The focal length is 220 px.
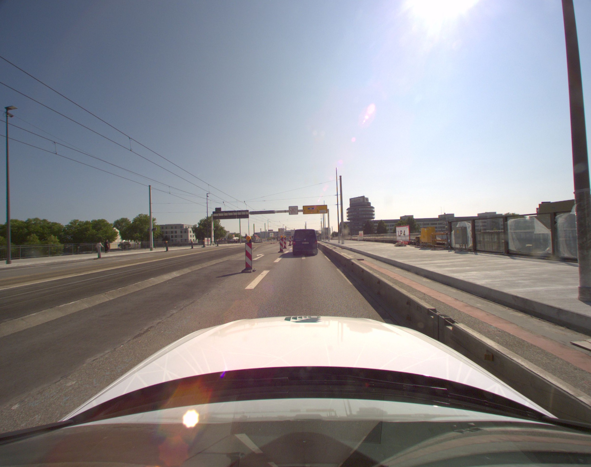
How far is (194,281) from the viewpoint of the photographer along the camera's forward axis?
7.45m

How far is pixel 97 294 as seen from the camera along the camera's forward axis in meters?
5.31

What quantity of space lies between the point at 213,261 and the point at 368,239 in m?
30.7

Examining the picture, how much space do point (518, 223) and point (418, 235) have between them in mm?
10629

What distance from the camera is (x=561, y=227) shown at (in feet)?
27.3

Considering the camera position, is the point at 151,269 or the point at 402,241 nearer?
the point at 151,269

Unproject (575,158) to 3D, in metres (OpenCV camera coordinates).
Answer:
(5.20, -1.37, 4.17)

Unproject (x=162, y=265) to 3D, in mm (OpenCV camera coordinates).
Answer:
(-6674, 1602, 10763)

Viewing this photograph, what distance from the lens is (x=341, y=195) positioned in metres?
31.6

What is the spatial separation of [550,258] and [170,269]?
49.1 ft

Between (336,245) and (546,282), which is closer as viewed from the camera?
(546,282)

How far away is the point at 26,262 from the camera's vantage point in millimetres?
19190

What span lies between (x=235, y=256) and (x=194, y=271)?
6100 millimetres

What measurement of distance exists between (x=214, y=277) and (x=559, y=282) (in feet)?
32.3

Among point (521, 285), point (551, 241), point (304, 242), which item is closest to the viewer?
point (521, 285)

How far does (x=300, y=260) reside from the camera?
1268 centimetres

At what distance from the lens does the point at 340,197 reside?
104ft

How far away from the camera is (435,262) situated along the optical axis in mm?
9227

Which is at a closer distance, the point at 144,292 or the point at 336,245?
the point at 144,292

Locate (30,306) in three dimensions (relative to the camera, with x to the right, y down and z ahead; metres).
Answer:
(-5.37, 1.47, 4.41)

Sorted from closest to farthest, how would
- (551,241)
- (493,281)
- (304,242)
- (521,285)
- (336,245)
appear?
(521,285) → (493,281) → (551,241) → (304,242) → (336,245)

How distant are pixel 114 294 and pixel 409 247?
693 inches

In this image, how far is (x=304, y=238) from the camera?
51.0 feet
